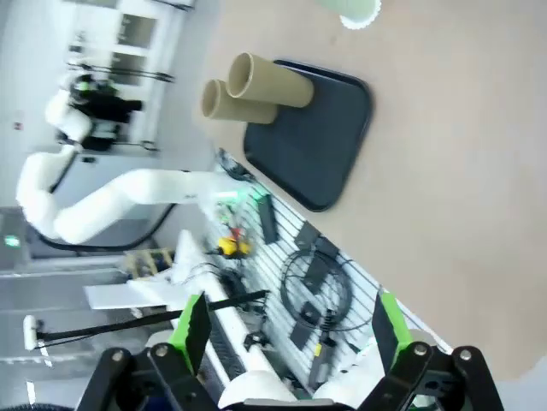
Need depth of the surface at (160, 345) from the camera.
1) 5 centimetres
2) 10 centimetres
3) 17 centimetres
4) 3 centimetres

2

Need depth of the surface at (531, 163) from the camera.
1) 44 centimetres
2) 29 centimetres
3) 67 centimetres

2

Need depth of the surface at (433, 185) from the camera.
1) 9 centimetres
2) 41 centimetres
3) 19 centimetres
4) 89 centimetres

2

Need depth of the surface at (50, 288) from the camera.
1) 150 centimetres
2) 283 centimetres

2

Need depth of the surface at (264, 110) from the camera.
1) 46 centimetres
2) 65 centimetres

2

